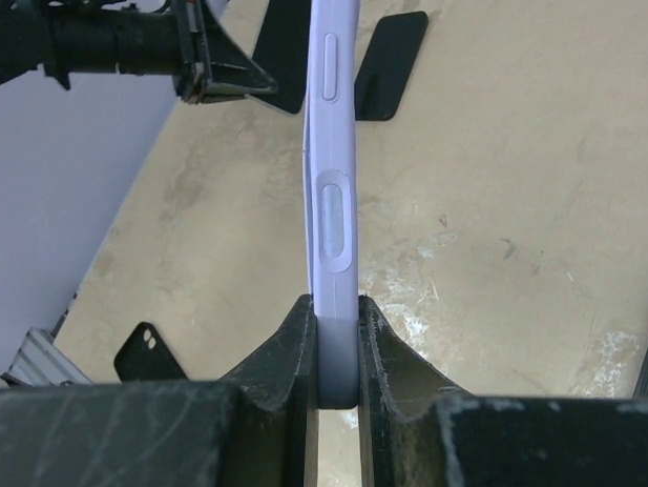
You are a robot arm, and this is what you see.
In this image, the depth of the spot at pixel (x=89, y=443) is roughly 3.3 cm.
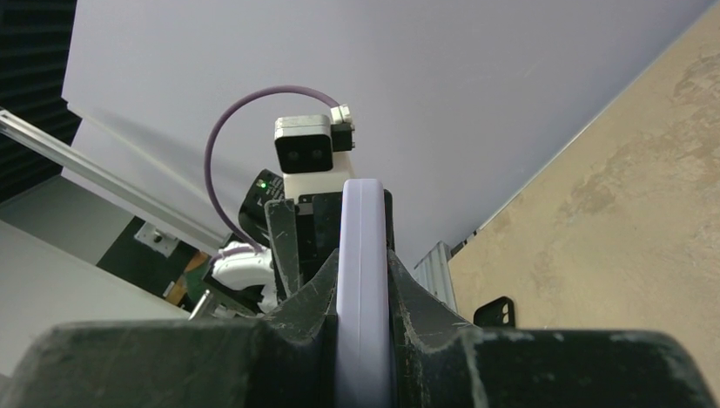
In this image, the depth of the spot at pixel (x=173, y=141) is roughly 90.5 cm.
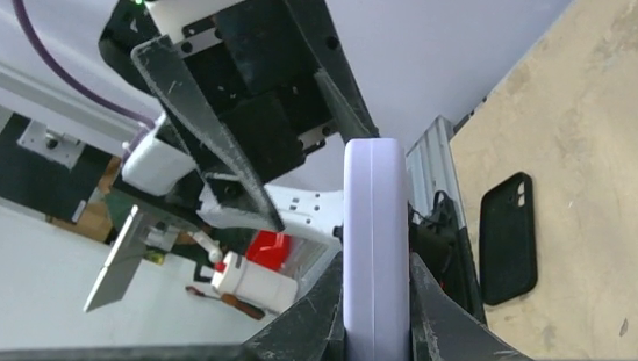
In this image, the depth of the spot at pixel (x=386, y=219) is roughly 10.1 cm.
